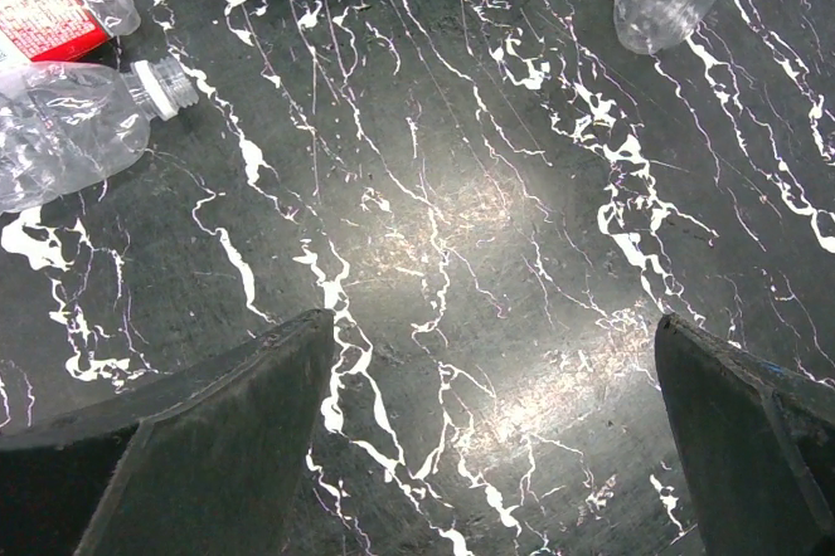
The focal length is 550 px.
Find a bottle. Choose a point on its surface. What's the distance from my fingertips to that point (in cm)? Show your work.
Where the fingertips would meet: at (491, 324), depth ≈ 14.9 cm
Bottle: at (67, 115), depth ≈ 26.7 cm
Forward = object depth - fingertip depth = 26.7 - 14.9 = 11.8 cm
Right of the fingertips ≈ -21.3 cm
Down from the fingertips ≈ -9.0 cm
Total distance = √(forward² + right² + down²) = √(11.8² + (-21.3)² + (-9.0)²) = 26.0 cm
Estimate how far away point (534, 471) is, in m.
0.34
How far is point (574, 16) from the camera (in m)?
0.39
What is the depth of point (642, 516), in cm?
35.2
